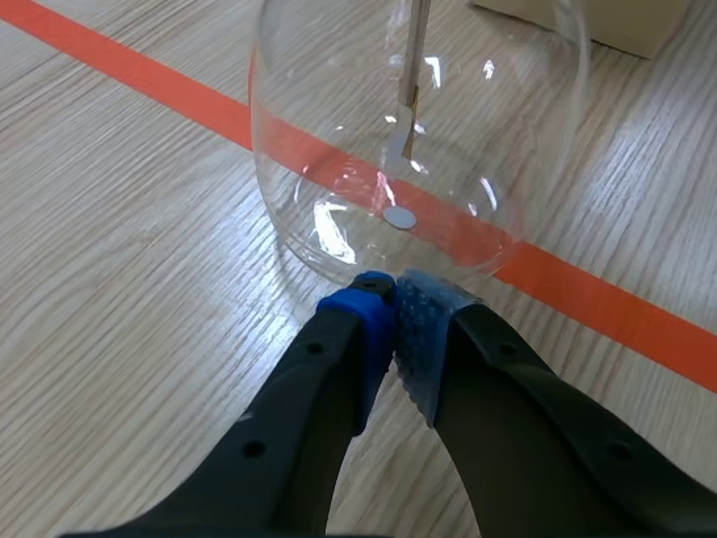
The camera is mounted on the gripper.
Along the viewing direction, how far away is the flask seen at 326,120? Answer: Approx. 216 mm
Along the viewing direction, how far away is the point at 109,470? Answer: Approx. 141 mm
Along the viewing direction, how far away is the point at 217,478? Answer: Approx. 75 mm
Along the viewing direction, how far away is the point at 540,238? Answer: Approx. 186 mm
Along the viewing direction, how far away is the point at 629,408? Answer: Approx. 151 mm
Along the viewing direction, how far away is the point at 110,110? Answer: Approx. 220 mm
